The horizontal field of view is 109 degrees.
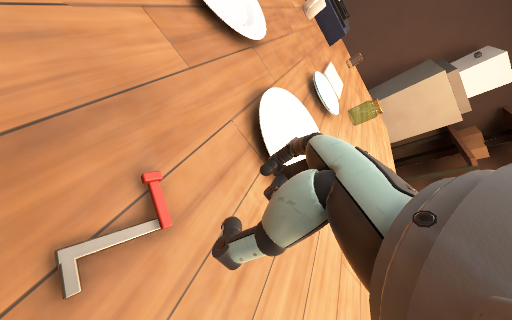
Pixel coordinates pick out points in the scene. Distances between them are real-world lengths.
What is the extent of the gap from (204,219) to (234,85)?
0.822ft

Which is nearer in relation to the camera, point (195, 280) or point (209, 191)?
point (195, 280)

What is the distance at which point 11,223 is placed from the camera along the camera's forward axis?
5.00 inches

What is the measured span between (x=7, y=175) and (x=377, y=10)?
12.707 ft

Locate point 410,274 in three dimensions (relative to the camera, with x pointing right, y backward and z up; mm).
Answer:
(30, -36, -22)

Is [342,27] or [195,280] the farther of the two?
[342,27]

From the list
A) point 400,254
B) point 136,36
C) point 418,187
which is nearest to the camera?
point 400,254

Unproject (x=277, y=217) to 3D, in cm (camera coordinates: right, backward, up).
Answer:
(1.0, -8.2, -2.6)

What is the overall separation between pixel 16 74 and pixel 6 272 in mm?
152

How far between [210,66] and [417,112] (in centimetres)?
328.2

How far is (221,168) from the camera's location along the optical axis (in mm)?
267

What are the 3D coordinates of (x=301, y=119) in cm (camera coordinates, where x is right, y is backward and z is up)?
(12.0, -48.2, 10.7)

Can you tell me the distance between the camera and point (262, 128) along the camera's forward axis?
333mm

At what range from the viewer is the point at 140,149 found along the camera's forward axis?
0.654 ft

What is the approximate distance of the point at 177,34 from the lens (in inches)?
11.40

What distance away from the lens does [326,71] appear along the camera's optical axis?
2.663 ft

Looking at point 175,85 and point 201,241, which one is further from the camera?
point 175,85

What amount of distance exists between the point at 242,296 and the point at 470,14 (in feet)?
13.26

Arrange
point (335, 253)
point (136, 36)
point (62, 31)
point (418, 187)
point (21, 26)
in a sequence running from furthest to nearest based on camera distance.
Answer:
point (418, 187), point (335, 253), point (136, 36), point (62, 31), point (21, 26)

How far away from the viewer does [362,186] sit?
0.202 feet

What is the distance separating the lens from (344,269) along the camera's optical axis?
16.53 inches

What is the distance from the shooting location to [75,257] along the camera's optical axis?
136 millimetres

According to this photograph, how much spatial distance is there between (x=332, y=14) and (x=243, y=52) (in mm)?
990
